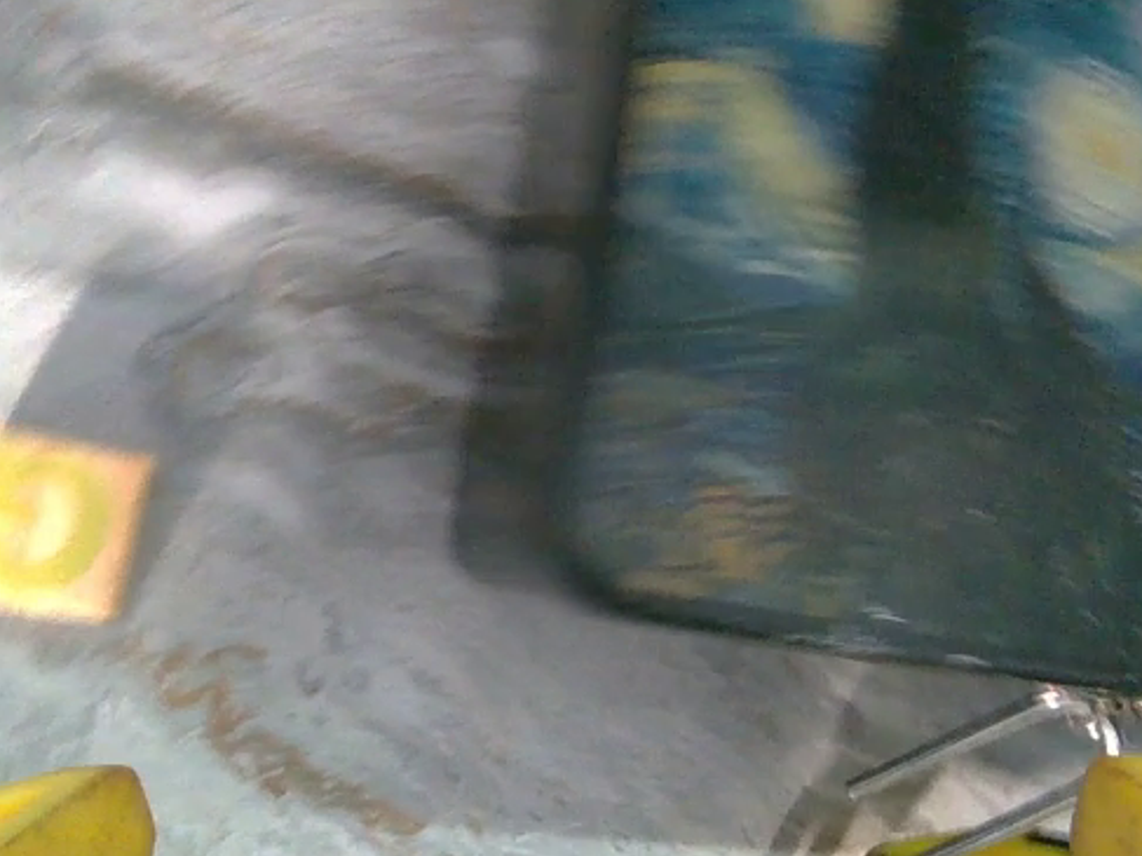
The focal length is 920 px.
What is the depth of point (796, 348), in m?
0.132
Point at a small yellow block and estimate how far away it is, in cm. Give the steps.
Position in the image: (43, 531)
Edge pixels: (24, 614), (57, 442)
Apparent size = √((57 - 24)² + (614 - 442)²) = 175 px
Actual size ≈ 3.1 cm
Depth = focal length · actual size / apparent size = 920 · 3.1 / 175 = 16.3 cm
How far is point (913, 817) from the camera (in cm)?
23.1
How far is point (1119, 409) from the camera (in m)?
0.151
